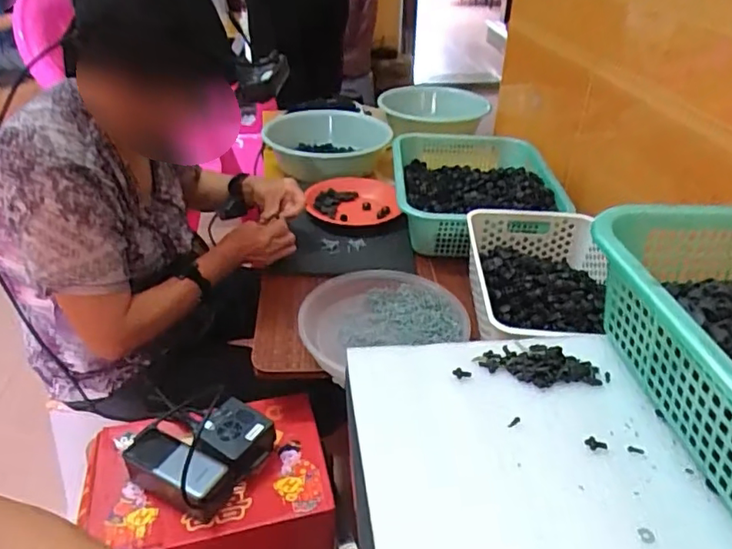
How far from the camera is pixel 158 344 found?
100.9 cm

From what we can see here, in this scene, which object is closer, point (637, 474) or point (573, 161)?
point (637, 474)

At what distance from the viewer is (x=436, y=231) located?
40.21 inches

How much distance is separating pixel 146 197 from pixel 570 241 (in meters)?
0.714

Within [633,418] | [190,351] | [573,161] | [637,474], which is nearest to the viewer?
[637,474]

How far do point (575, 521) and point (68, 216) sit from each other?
28.30 inches

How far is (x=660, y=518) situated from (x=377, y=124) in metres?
1.347

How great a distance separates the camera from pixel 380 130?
5.157 ft

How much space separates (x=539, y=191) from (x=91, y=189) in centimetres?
77.0

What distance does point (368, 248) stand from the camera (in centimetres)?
108.9

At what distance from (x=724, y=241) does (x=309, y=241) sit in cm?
70.1

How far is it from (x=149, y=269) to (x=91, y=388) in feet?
0.710

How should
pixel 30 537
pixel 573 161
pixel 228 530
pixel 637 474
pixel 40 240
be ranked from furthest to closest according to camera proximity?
pixel 573 161
pixel 40 240
pixel 228 530
pixel 637 474
pixel 30 537

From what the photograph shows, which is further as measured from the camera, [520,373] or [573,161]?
[573,161]

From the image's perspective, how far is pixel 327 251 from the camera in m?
1.068

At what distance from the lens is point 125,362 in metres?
0.938

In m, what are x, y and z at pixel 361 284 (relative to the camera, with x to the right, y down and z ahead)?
(-0.007, 0.017, 0.928)

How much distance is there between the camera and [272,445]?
777mm

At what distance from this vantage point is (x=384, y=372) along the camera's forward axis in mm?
466

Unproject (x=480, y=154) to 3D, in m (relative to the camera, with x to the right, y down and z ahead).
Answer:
(0.271, -0.282, 1.355)

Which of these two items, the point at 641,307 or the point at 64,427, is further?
the point at 64,427

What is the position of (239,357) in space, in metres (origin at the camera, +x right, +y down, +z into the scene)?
(-0.228, 0.149, 1.037)

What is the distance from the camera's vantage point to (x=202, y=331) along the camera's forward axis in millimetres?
1023
